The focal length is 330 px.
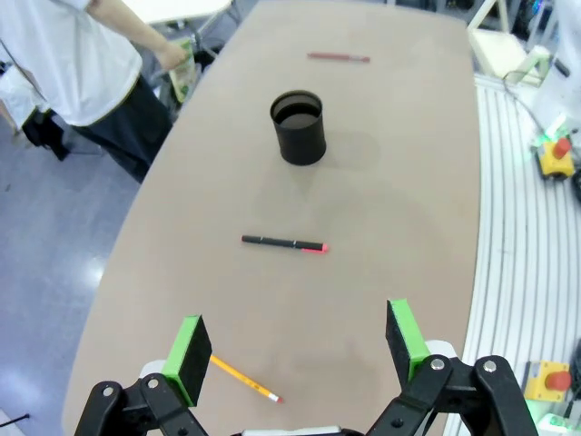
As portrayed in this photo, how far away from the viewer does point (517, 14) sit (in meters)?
1.728

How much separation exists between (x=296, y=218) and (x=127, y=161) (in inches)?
38.21

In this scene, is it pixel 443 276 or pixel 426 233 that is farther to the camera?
pixel 426 233

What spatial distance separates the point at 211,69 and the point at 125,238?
1.439 feet

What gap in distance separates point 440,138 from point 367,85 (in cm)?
18.7

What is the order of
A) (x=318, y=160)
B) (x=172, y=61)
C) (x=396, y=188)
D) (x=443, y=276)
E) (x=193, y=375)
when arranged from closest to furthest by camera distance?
1. (x=193, y=375)
2. (x=443, y=276)
3. (x=396, y=188)
4. (x=318, y=160)
5. (x=172, y=61)

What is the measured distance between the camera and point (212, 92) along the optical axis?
67.2 centimetres

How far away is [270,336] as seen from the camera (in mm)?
452

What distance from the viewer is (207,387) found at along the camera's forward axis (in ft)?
1.419

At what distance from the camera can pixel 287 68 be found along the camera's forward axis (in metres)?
0.671

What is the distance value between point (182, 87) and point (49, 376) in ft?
6.184

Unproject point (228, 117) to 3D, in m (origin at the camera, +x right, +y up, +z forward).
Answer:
(-0.128, 0.216, 0.632)

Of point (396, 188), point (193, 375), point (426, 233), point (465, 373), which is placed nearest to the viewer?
point (465, 373)

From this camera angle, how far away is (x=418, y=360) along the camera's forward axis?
0.329ft

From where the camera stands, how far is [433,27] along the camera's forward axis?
68.6cm

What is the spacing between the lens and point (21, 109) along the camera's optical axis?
1.575 meters

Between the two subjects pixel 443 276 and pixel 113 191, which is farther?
pixel 113 191

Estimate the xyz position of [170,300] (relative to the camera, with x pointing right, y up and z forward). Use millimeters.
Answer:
(-194, -120, 494)

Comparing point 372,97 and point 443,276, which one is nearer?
point 443,276

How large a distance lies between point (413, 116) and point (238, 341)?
0.497 m

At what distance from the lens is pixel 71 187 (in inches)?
75.21

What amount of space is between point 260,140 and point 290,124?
0.077 m

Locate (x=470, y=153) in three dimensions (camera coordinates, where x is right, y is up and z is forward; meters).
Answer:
(0.322, 0.129, 0.526)
